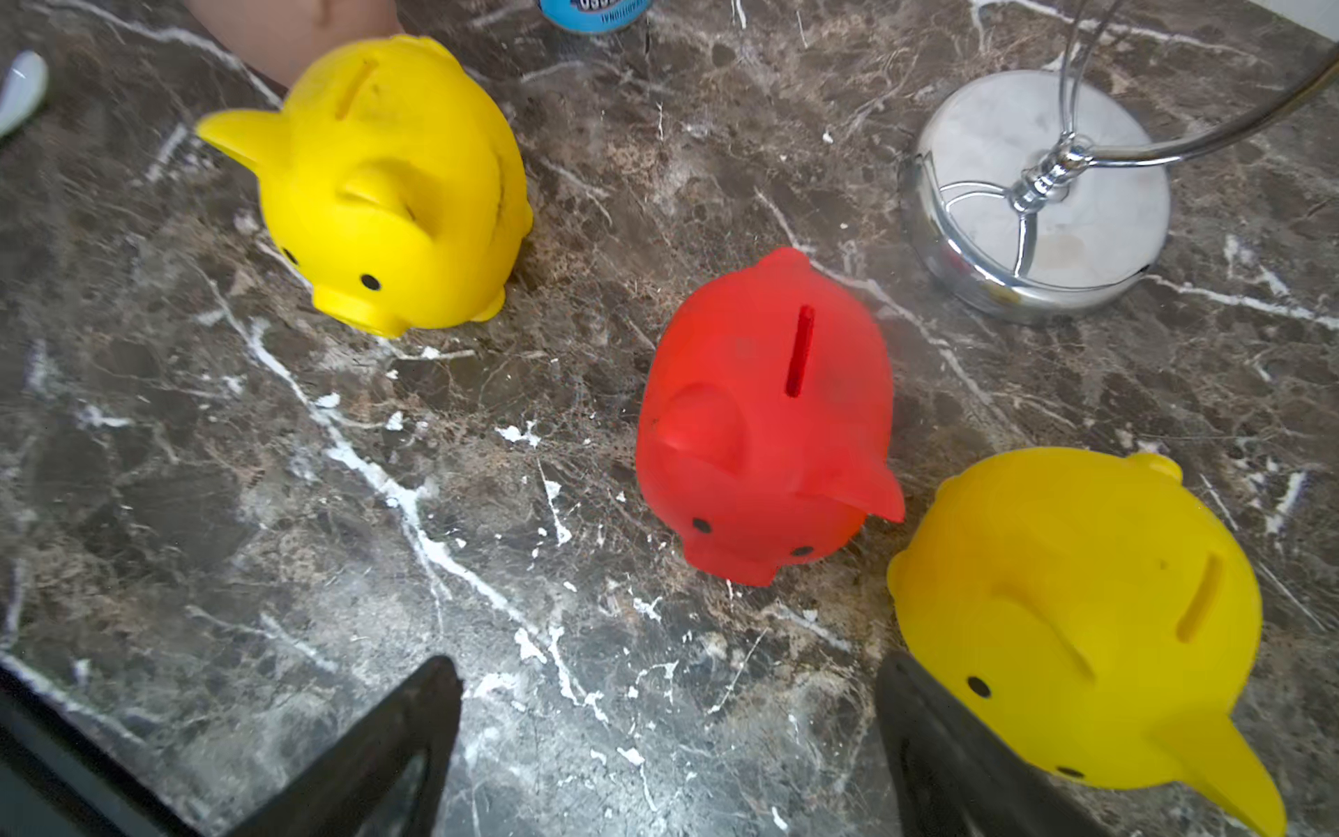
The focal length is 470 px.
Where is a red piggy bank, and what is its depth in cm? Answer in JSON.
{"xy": [764, 431], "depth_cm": 14.9}
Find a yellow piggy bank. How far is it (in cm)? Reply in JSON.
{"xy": [383, 161], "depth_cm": 17.3}
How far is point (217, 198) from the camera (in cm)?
27.9
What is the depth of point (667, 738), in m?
0.225
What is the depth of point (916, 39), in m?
0.307
